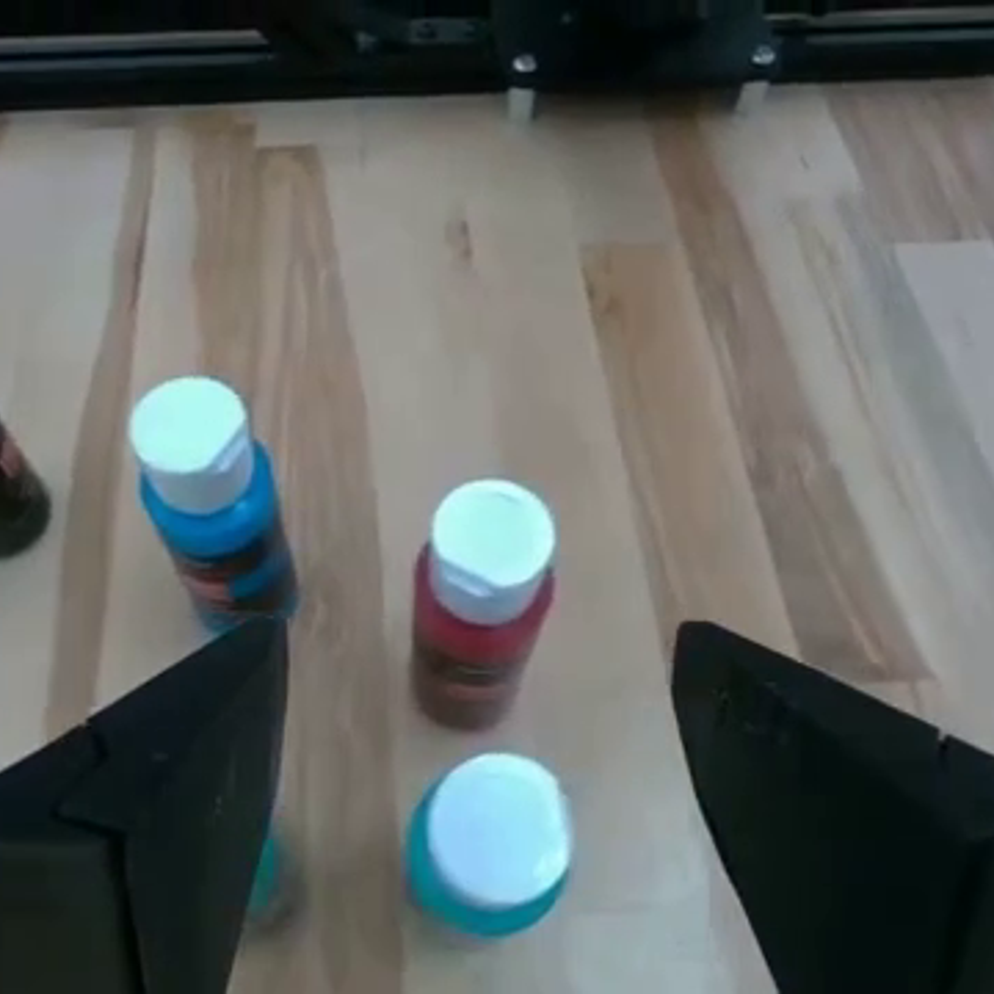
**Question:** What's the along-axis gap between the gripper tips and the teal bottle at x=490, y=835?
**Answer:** 3.7 centimetres or so.

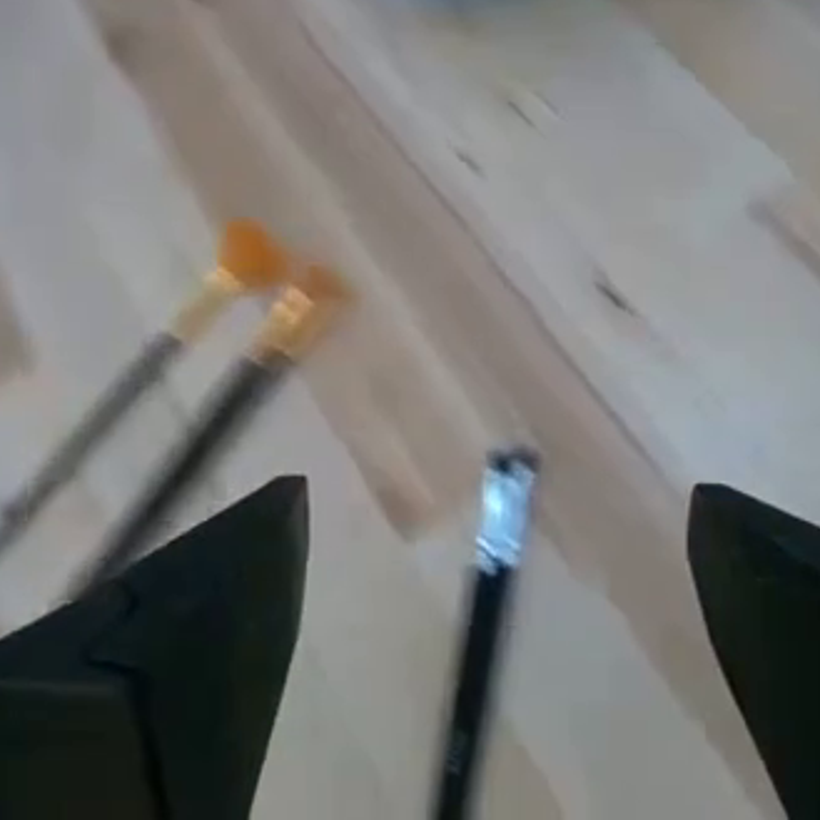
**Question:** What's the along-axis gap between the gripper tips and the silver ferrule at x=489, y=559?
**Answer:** 12.0 centimetres or so.

